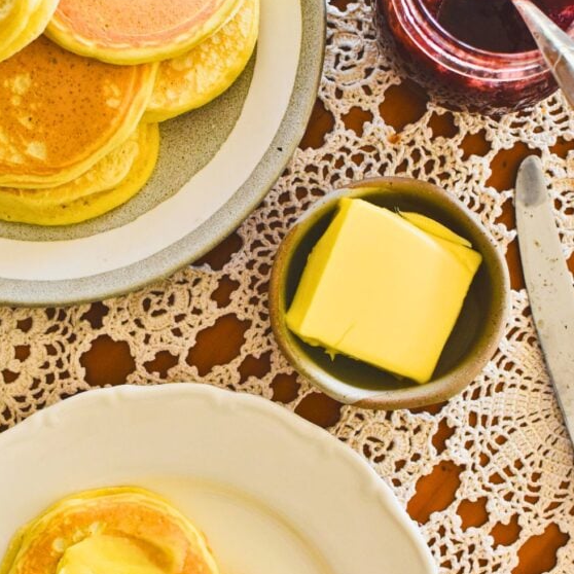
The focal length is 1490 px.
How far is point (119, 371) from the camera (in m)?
0.547
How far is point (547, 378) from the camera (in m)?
0.554
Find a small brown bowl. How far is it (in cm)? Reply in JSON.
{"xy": [462, 337], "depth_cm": 53.0}
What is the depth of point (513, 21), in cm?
49.3
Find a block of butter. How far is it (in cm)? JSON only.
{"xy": [383, 289], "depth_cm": 51.5}
